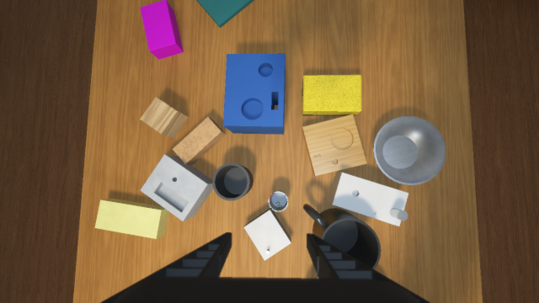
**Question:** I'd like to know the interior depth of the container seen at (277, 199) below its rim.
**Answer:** 4 cm.

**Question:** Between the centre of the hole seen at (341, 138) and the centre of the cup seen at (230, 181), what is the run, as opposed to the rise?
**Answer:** 19 cm.

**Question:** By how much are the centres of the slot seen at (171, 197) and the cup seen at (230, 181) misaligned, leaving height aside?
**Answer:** 10 cm.

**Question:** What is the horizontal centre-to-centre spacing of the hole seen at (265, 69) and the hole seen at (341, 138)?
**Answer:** 16 cm.

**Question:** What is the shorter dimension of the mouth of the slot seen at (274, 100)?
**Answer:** 1 cm.

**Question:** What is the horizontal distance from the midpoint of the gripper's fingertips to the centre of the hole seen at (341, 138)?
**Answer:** 14 cm.

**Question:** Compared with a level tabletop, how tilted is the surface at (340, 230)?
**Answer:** 0°.

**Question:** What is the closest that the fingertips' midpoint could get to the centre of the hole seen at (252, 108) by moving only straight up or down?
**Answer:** 15 cm.

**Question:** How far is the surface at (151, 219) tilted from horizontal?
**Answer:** 0°.

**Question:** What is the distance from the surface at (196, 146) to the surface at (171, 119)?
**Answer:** 6 cm.

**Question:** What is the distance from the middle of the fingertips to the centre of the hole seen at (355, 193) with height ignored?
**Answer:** 12 cm.

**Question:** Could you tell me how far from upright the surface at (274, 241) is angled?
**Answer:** 90°.

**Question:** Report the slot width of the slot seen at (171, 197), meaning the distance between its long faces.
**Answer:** 2 cm.

